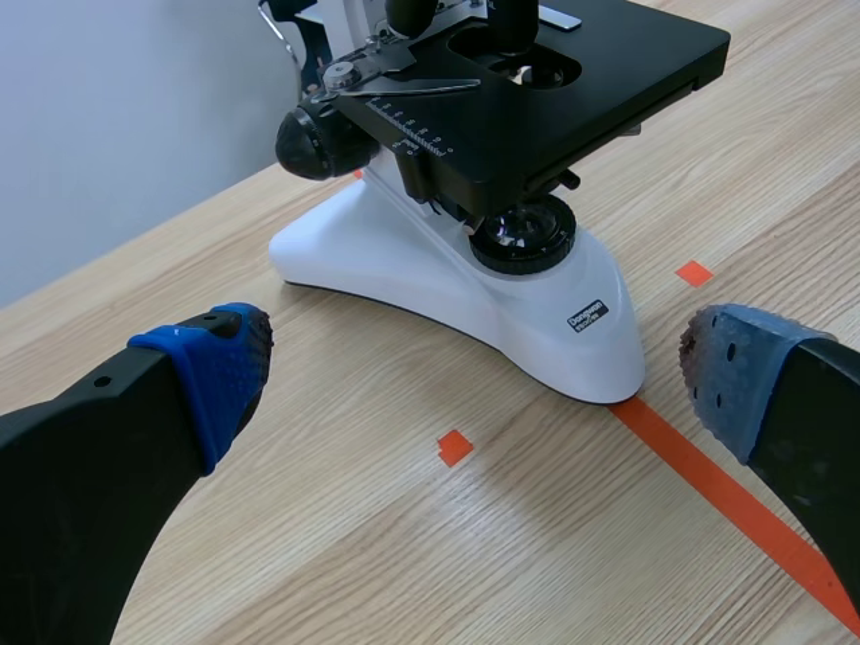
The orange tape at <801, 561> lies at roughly 26.3 centimetres from the camera.
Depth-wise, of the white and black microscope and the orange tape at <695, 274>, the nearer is the white and black microscope.
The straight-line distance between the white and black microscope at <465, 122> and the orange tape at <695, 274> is 24.4 centimetres.
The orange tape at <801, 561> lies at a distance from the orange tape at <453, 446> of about 19.1 centimetres.
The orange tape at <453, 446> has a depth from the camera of 33.2 centimetres.
